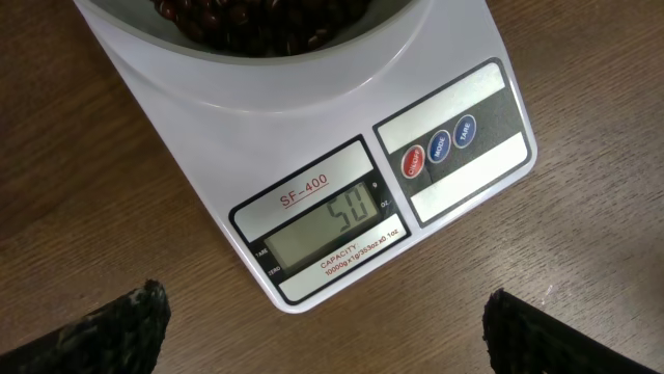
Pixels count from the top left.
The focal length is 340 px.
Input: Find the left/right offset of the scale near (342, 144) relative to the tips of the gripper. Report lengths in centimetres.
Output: right: 0.5 centimetres
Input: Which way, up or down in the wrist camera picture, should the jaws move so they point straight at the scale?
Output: up
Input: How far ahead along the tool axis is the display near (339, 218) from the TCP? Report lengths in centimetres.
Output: approx. 6.3 centimetres
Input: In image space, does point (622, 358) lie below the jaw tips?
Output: yes
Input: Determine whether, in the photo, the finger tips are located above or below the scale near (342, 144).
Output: below
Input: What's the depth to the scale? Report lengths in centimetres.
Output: approx. 14.8 centimetres
